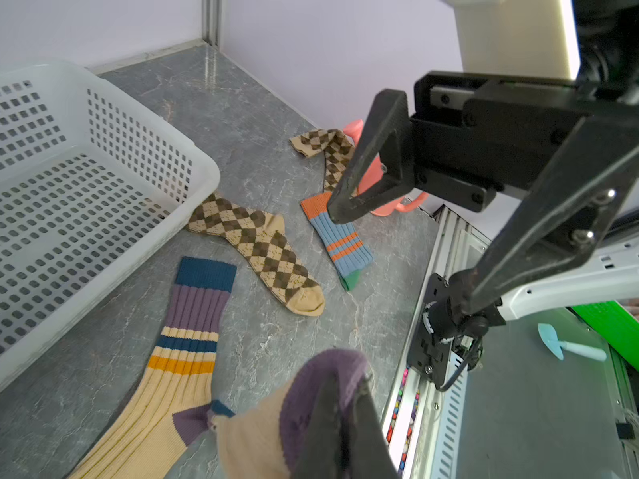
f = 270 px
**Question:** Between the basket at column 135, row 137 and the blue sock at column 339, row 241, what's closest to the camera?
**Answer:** basket

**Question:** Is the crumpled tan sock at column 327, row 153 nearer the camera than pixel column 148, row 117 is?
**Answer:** no

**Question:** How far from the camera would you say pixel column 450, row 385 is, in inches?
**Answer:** 16.8

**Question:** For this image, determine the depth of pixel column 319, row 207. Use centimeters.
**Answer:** 51.8

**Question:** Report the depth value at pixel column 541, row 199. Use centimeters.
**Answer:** 8.0

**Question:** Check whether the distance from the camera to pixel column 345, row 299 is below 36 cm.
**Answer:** no

